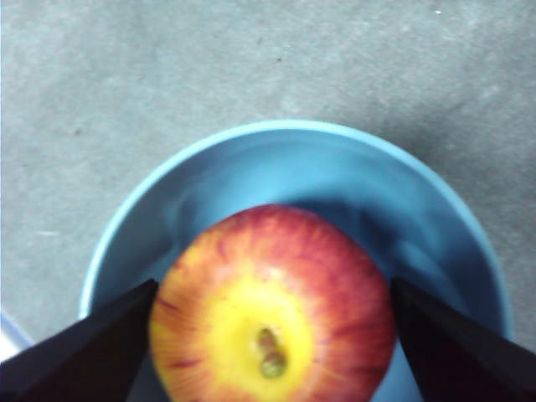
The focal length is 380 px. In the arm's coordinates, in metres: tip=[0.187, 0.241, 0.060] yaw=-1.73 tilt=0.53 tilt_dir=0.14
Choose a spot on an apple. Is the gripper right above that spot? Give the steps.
Apple: pixel (272, 306)
Going straight down, the gripper lands at: (277, 290)
Offset right in the picture ≈ 0.003 m
Offset up in the picture ≈ -0.001 m
Picture right, in the arm's axes = (cos(yaw), sin(yaw)) = (cos(-1.73), sin(-1.73)) = (-0.159, -0.987)
Picture up, in the arm's axes = (-sin(yaw), cos(yaw)) = (0.987, -0.159)
Move = offset right × picture right + offset up × picture up = 0.003 × (-0.159, -0.987) + (-0.001) × (0.987, -0.159) = (-0.001, -0.003) m
Target = tip + move = (0.187, 0.241) + (-0.001, -0.003) = (0.186, 0.238) m
Length of the move = √((-0.001)² + (-0.003)²) = 0.003 m
Lined up (within 0.02 m)? 0.003 < 0.02, so yes
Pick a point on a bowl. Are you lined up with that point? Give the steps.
Bowl: pixel (276, 159)
Going straight down, the gripper lands at: (277, 290)
Offset right in the picture ≈ -0.001 m
Offset up in the picture ≈ 0.044 m
Picture right, in the arm's axes = (cos(yaw), sin(yaw)) = (cos(-1.73), sin(-1.73)) = (-0.159, -0.987)
Picture up, in the arm's axes = (-sin(yaw), cos(yaw)) = (0.987, -0.159)
Move = offset right × picture right + offset up × picture up = -0.001 × (-0.159, -0.987) + 0.044 × (0.987, -0.159) = (0.044, -0.006) m
Target = tip + move = (0.187, 0.241) + (0.044, -0.006) = (0.231, 0.235) m
Length of the move = √(0.044² + (-0.006)²) = 0.044 m
Lined up (within 0.02 m)? 0.044 ≥ 0.02, so no
